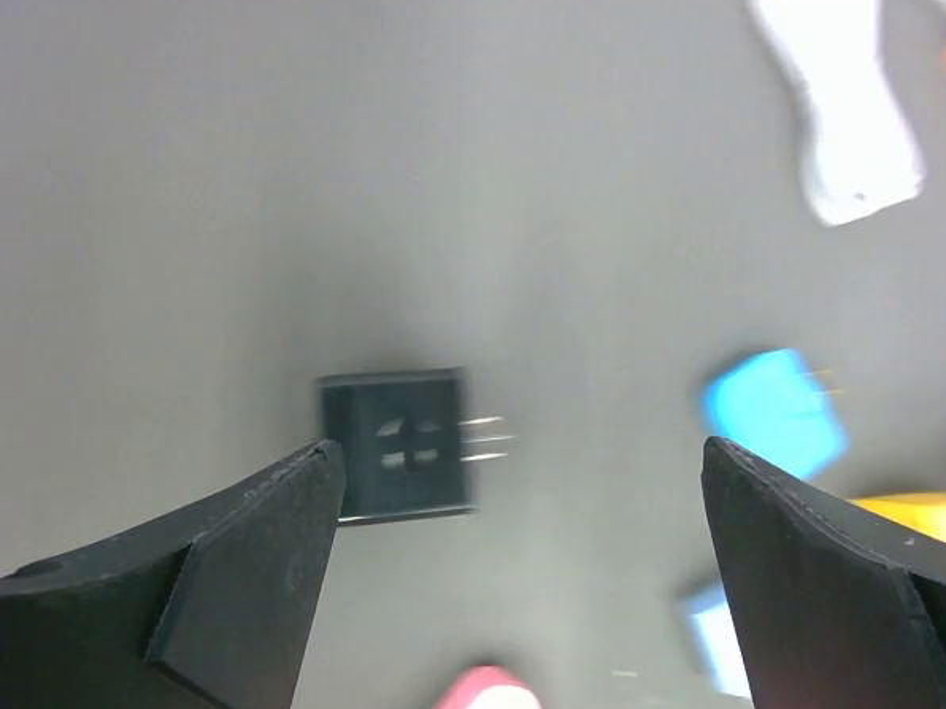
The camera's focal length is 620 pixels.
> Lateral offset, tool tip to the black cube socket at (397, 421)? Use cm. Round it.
5 cm left.
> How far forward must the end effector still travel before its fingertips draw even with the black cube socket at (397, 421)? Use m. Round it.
0.06 m.
